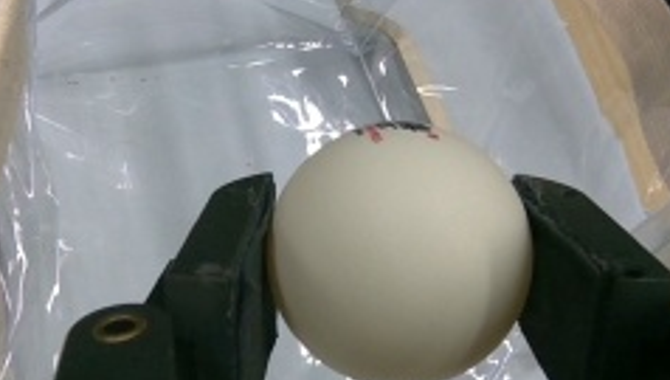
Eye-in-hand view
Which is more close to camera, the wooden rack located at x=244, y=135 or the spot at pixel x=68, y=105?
I can't spot any wooden rack.

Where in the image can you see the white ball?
x=401, y=254

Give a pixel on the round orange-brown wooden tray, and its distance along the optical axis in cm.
No round orange-brown wooden tray in view, so I can't say.

